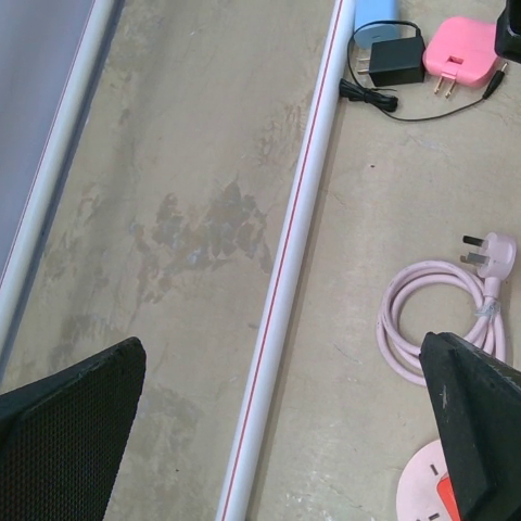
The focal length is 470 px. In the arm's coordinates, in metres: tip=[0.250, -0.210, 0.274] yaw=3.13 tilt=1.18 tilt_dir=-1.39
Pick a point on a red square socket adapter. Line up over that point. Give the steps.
Red square socket adapter: pixel (460, 59)
Where the gripper would land: (439, 381)
Error right in the picture ≈ 0.046 m
Error up in the picture ≈ 0.281 m
Picture right, in the arm's axes = (cos(yaw), sin(yaw)) = (cos(3.13), sin(3.13)) = (-1.000, 0.012)
Picture up, in the arm's axes = (-sin(yaw), cos(yaw)) = (-0.012, -1.000)
Move = error right * picture right + error up * picture up = 0.046 * (-1.000, 0.012) + 0.281 * (-0.012, -1.000) = (-0.049, -0.280) m
Target = tip + move = (0.250, -0.210) + (-0.049, -0.280) = (0.201, -0.490) m
Distance to move = sqrt((-0.049)^2 + (-0.280)^2) = 0.284 m
Lined up to begin with (within 0.02 m)? 0.284 >= 0.02, so no
